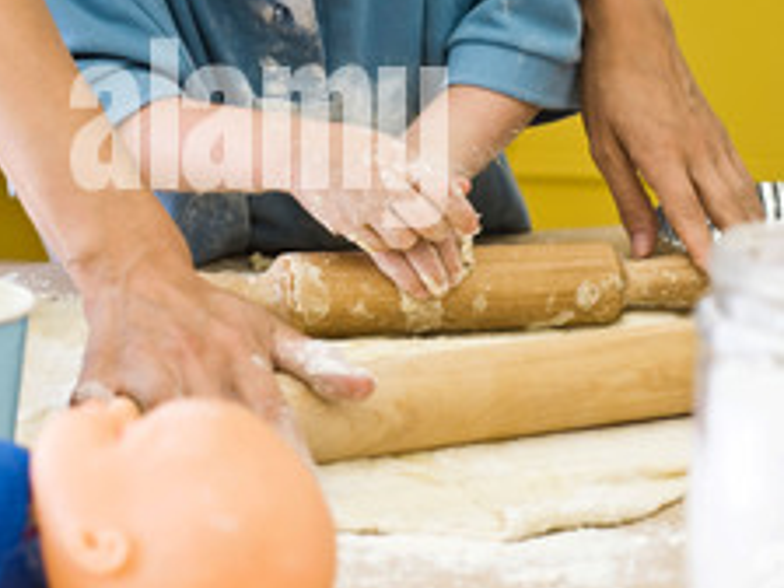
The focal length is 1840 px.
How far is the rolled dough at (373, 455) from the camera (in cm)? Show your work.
Edges: (20, 413), (688, 430)
Physical size ≈ 38.5 cm
Size in pixels = √((688 − 20)² + (430 − 413)²) = 668 px
Distance from the camera = focal length × physical size / size in pixels = 1840 × 38.5 / 668 = 106.0 cm
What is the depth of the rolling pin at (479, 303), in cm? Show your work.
Edges: (237, 294), (694, 266)
Physical size ≈ 30.1 cm
Size in pixels = √((694 − 237)² + (294 − 266)²) = 458 px
Distance from the camera = focal length × physical size / size in pixels = 1840 × 30.1 / 458 = 120.9 cm
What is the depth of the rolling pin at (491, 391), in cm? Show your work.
Edges: (292, 409), (695, 365)
Physical size ≈ 24.9 cm
Size in pixels = √((695 − 292)² + (409 − 365)²) = 405 px
Distance from the camera = focal length × physical size / size in pixels = 1840 × 24.9 / 405 = 113.1 cm
